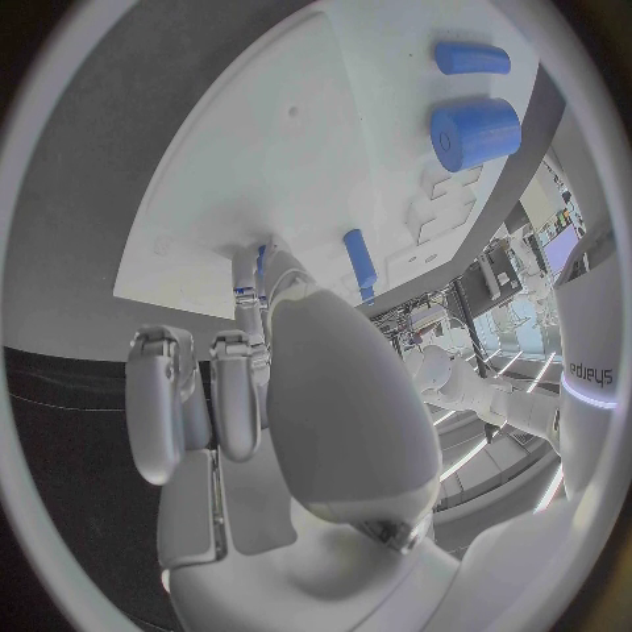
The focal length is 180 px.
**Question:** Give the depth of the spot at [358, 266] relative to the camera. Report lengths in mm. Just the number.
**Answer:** 134

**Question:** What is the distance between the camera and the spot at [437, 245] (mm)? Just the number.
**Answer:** 219

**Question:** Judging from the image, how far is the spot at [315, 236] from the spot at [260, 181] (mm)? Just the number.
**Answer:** 63

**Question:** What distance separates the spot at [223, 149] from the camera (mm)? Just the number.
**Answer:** 63

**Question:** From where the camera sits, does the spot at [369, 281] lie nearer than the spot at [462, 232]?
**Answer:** Yes

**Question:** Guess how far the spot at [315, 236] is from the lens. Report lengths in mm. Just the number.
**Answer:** 139

